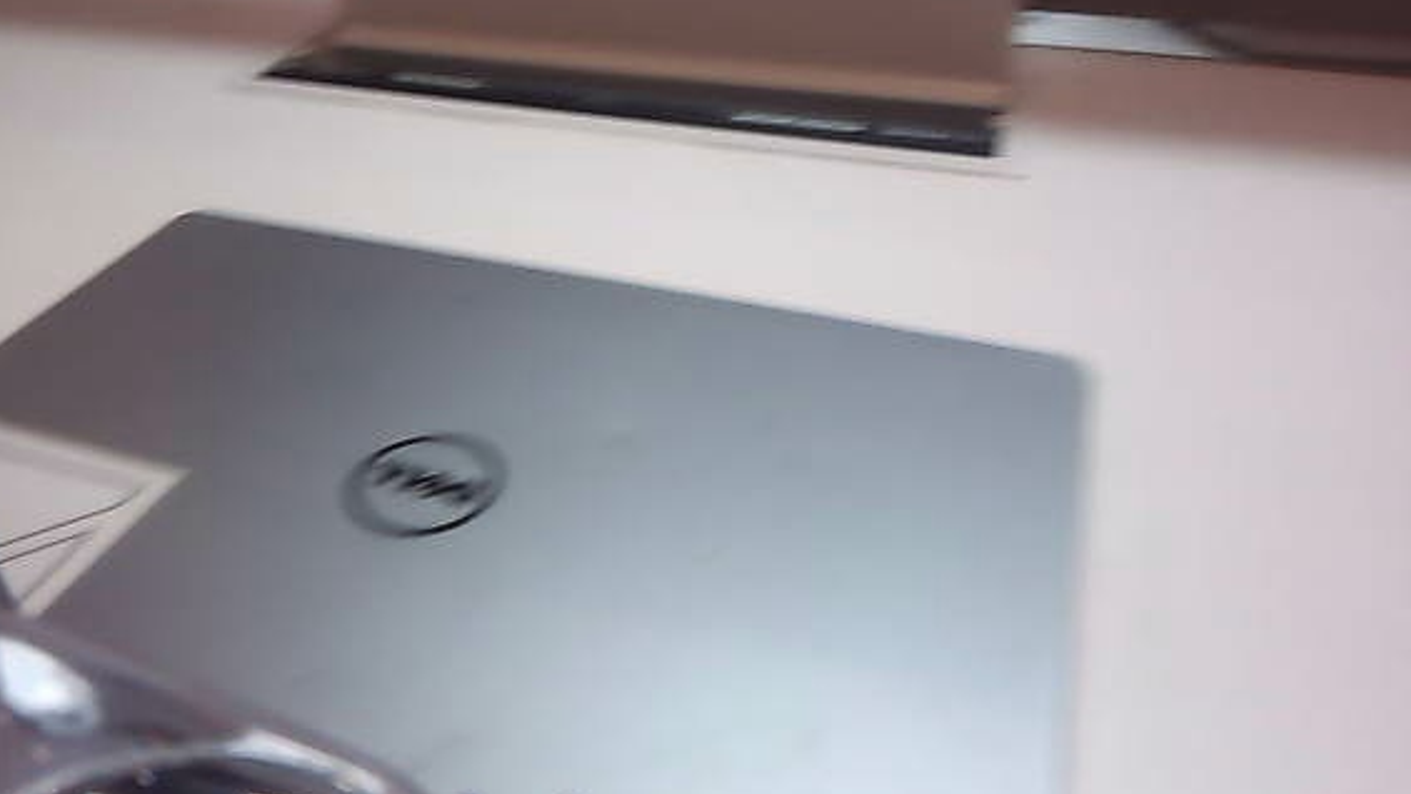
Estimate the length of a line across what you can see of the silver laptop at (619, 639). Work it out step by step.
Physical span ~ 22.7 cm
Edges: (106, 554), (1064, 714)
Span in the image = sqrt((1064 - 106)**2 + (714 - 554)**2) = 971 px
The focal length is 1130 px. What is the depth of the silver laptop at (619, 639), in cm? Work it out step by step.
Depth = focal length * physical span / span in the image = 1130 * 22.7 / 971 = 26.4 cm
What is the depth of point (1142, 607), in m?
0.286
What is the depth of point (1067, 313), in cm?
39.2
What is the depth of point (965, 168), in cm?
48.2
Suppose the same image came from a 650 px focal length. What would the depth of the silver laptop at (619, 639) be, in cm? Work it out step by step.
Depth = focal length * physical span / span in the image = 650 * 22.7 / 971 = 15.2 cm
